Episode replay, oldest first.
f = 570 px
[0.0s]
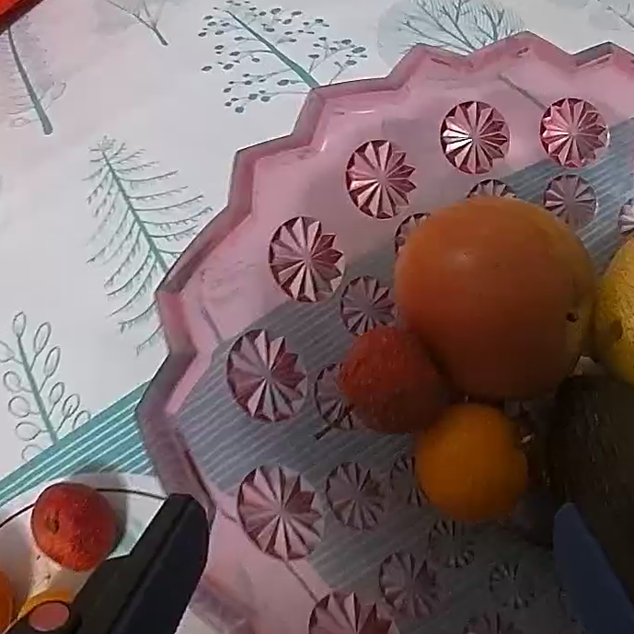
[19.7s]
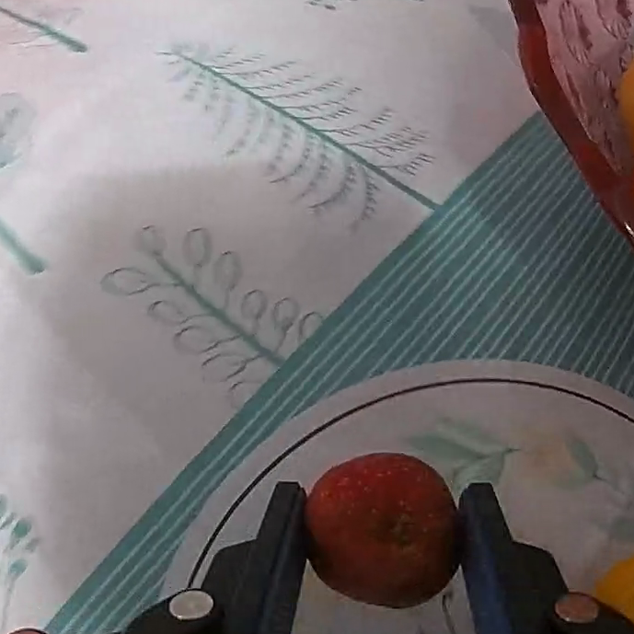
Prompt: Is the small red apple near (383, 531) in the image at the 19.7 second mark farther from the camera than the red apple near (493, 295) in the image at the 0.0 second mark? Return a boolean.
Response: False

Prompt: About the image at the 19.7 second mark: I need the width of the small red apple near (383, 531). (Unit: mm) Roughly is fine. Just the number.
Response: 30

